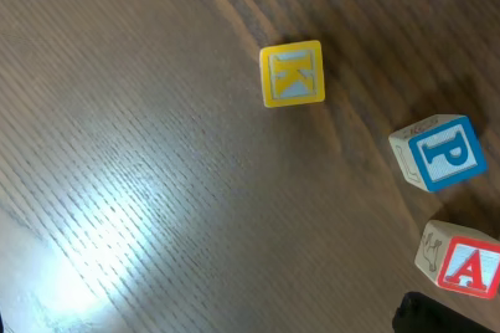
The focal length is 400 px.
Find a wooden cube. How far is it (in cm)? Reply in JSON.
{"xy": [462, 259], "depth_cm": 20.5}
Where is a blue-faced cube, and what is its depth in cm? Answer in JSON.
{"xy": [434, 144], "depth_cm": 19.8}
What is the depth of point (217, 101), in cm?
23.9
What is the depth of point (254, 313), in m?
0.258
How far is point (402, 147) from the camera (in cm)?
21.0
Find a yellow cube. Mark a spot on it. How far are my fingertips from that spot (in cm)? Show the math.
Where the fingertips would meet: at (190, 317), depth ≈ 9.5 cm
Yellow cube: at (292, 61), depth ≈ 20.1 cm
Ahead = object depth - fingertip depth = 20.1 - 9.5 = 10.6 cm
Right of the fingertips ≈ 5.0 cm
Down from the fingertips ≈ -9.0 cm
Total distance = sqrt(ahead^2 + right^2 + down^2) = sqrt(10.6^2 + 5.0^2 + (-9.0)^2) = 14.8 cm
